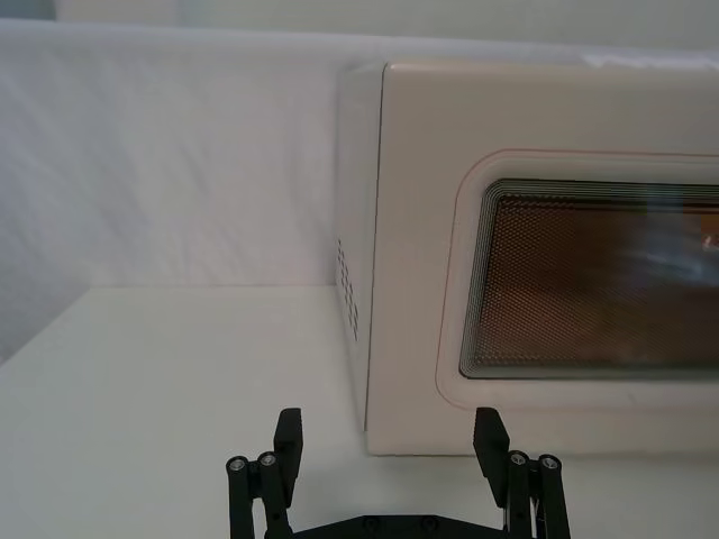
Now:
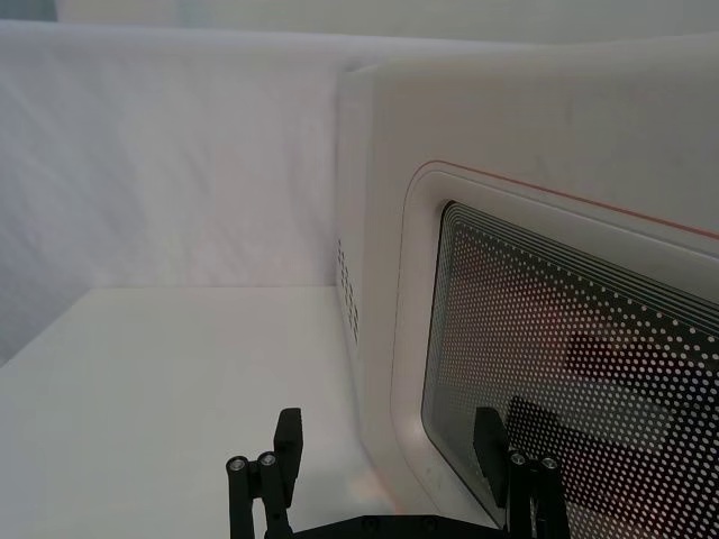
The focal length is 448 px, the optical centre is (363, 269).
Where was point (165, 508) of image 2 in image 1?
[167, 507]
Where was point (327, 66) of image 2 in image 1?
[327, 65]
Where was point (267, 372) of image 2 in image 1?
[268, 371]
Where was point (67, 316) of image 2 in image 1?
[66, 315]
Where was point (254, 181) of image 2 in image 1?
[254, 180]
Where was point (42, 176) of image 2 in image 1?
[40, 175]
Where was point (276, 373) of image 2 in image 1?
[277, 372]
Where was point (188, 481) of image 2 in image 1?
[189, 480]
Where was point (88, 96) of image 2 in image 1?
[87, 94]
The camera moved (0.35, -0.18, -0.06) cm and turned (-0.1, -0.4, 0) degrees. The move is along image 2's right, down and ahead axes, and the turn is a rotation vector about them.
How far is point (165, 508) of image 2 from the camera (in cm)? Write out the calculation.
In image 1: (167, 507)
Lens distortion: small
With the camera's turn undone = (167, 507) rotated by (0.1, 0.4, 0) degrees = (171, 505)
Parallax in x = 171 - 165 = 6 px, too small to triangulate
Depth by eye ≈ 27.2 cm
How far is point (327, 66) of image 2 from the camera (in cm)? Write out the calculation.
In image 1: (327, 65)
Lens distortion: small
With the camera's turn undone = (327, 65) rotated by (0.1, 0.4, 0) degrees = (330, 64)
Parallax in x = 330 - 327 = 3 px, too small to triangulate
Depth by eye ≈ 47.2 cm
